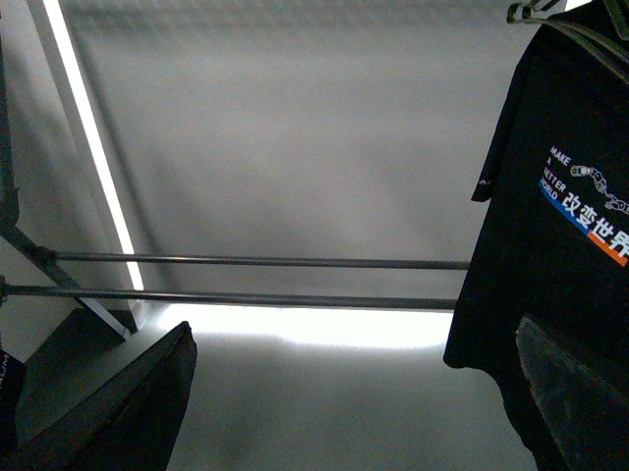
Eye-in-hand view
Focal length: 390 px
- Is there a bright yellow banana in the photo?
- No, there isn't.
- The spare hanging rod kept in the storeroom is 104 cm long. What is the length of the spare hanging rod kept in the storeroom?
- 104 cm
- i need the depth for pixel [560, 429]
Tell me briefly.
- 8.5 cm.
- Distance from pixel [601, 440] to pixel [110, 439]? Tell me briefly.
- Straight line: 9.0 cm.
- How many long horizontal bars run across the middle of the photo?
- There are two long horizontal bars.
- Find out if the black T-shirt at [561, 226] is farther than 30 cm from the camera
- yes
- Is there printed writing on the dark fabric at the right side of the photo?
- Yes, the dark fabric at the right has printed writing on it.
